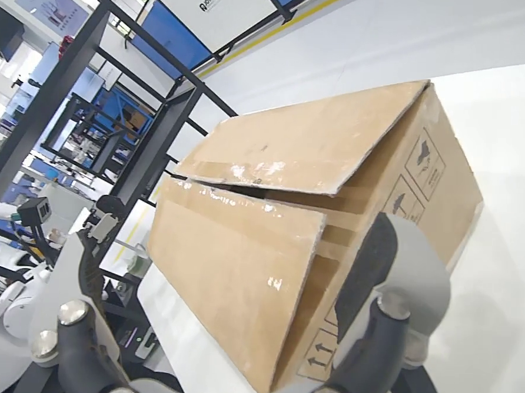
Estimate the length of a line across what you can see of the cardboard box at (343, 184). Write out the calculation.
Real span ≈ 25.8 cm
Edge pixels: (199, 319), (437, 97)
Span in pixels = √((437 − 199)² + (319 − 97)²) = 325 px
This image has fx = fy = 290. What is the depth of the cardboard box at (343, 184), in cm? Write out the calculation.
Depth = focal length × real span / span in pixels = 290 × 25.8 / 325 = 23.0 cm
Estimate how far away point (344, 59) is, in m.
1.77
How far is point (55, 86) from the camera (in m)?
0.73
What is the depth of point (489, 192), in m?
0.27
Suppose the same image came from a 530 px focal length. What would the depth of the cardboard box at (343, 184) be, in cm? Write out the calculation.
Depth = focal length × real span / span in pixels = 530 × 25.8 / 325 = 42.1 cm
